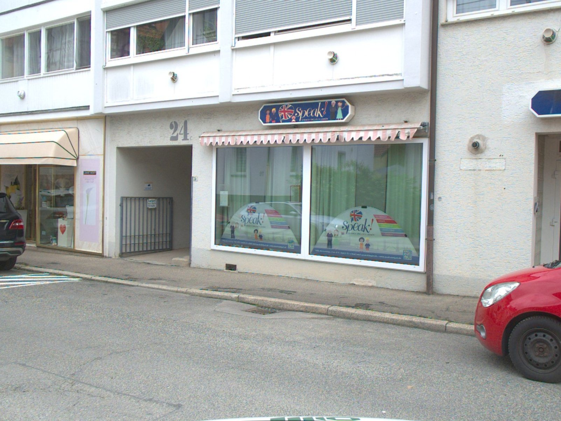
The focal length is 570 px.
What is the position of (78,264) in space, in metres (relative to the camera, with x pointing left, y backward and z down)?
(4.81, -13.55, 1.22)

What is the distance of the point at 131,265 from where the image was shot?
13.4 metres

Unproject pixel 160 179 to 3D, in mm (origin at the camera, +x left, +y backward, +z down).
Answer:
(3224, -15174, -788)

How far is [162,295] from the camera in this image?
9.94m

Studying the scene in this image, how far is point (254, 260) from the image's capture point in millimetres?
11616

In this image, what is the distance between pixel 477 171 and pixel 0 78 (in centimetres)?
1397

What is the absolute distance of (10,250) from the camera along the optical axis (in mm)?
11900

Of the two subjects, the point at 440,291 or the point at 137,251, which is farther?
the point at 137,251

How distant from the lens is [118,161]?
14009 mm

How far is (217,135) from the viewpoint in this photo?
11852mm

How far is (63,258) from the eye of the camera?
1476 cm

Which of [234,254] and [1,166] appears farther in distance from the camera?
[1,166]

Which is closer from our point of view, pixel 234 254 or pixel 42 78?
pixel 234 254

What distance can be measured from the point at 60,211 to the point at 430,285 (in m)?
13.5

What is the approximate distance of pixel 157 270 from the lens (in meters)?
12.5

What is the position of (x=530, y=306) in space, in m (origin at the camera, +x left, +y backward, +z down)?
(-2.32, -5.24, 0.85)

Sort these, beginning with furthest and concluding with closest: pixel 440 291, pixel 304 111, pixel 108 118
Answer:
pixel 108 118
pixel 304 111
pixel 440 291

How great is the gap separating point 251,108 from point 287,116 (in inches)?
40.8

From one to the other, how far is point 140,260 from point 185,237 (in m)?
2.31

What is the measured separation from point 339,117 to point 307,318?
372 cm

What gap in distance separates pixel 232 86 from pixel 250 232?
2.87 meters

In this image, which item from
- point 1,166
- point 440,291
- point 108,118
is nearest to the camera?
point 440,291

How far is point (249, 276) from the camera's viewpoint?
11.6m
